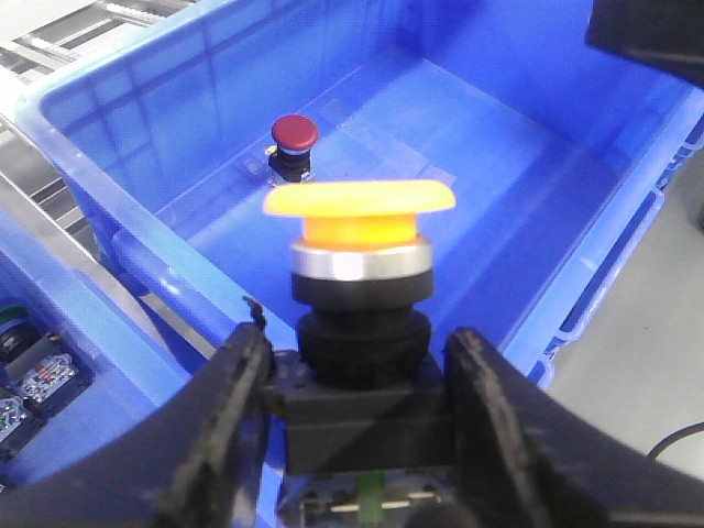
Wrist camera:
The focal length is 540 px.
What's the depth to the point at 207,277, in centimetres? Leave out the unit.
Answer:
26.6
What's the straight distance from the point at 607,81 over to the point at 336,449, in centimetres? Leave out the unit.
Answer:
51.3
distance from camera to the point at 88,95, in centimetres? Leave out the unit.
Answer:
34.8
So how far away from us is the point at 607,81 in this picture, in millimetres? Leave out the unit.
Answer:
509
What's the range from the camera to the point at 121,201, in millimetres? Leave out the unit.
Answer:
287
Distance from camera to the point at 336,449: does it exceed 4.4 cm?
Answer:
yes
